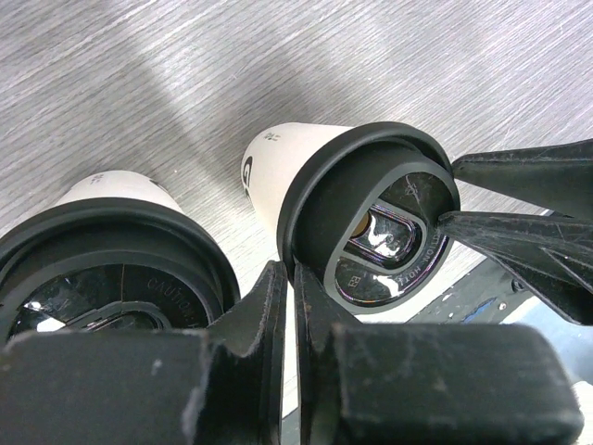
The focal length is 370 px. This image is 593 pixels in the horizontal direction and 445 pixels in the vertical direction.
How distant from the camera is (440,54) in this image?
270 mm

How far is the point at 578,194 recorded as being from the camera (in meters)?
0.153

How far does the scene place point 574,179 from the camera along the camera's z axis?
0.145m

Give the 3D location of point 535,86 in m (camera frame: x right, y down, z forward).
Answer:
(0.213, -0.123, 0.322)

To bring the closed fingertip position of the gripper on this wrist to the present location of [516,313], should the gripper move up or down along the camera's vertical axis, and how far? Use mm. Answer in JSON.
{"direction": "down", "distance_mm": 91}

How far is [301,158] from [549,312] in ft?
1.601

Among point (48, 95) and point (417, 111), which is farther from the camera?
point (417, 111)

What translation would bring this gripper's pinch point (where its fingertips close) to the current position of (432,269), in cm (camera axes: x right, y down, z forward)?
(6.5, 0.2, 1.7)

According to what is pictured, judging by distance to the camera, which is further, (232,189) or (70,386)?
(232,189)

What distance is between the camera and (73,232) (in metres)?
0.112

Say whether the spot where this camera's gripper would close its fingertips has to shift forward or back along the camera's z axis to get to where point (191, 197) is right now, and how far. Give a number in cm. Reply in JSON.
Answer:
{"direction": "forward", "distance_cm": 8.5}

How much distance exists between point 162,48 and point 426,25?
0.596 ft

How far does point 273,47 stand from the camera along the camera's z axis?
221 mm

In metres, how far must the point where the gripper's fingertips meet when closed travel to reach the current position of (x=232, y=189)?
0.111

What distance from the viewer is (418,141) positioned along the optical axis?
0.489 feet

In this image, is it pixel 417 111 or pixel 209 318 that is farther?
pixel 417 111

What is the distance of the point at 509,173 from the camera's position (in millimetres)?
154

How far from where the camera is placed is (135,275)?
0.371 feet

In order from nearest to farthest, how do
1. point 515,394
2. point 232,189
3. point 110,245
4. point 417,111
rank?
point 515,394
point 110,245
point 232,189
point 417,111

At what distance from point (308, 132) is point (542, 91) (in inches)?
10.82

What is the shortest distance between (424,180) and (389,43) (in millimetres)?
152

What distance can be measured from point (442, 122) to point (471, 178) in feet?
0.493

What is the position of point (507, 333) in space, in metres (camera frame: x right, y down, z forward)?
(0.020, 0.010, 0.035)

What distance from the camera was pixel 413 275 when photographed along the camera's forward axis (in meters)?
0.163

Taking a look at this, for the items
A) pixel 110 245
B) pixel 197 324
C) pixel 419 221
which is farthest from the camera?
pixel 419 221

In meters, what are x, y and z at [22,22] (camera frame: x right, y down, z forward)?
(-0.130, -0.096, 0.171)
